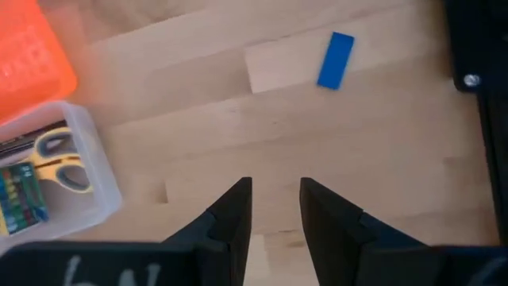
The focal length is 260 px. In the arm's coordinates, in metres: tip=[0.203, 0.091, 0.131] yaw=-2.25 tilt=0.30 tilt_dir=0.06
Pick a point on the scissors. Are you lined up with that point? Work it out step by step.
Scissors: at (53, 159)
Where the gripper would land: (295, 141)
Gap right in the picture: about -0.267 m
Gap up in the picture: about -0.026 m
Picture right, in the arm's axes = (cos(yaw), sin(yaw)) = (cos(-2.25), sin(-2.25)) = (-0.628, -0.778)
Picture up, in the arm's axes = (-sin(yaw), cos(yaw)) = (0.778, -0.628)
Move = gap right * picture right + gap up * picture up = -0.267 * (-0.628, -0.778) + (-0.026) * (0.778, -0.628) = (0.147, 0.224) m
Goal = tip + move = (0.203, 0.091) + (0.147, 0.224) = (0.350, 0.315) m
Length of the move = sqrt(0.147^2 + 0.224^2) = 0.268 m
Lined up (within 0.02 m)? 0.268 >= 0.02, so no
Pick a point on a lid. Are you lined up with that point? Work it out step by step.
Lid: at (37, 76)
Where the gripper would land: (295, 141)
Gap right in the picture: about -0.301 m
Gap up in the picture: about 0.069 m
Picture right, in the arm's axes = (cos(yaw), sin(yaw)) = (cos(-2.25), sin(-2.25)) = (-0.628, -0.778)
Picture up, in the arm's axes = (-sin(yaw), cos(yaw)) = (0.778, -0.628)
Move = gap right * picture right + gap up * picture up = -0.301 * (-0.628, -0.778) + 0.069 * (0.778, -0.628) = (0.243, 0.191) m
Goal = tip + move = (0.203, 0.091) + (0.243, 0.191) = (0.446, 0.282) m
Length of the move = sqrt(0.243^2 + 0.191^2) = 0.309 m
Lined up (within 0.02 m)? 0.309 >= 0.02, so no
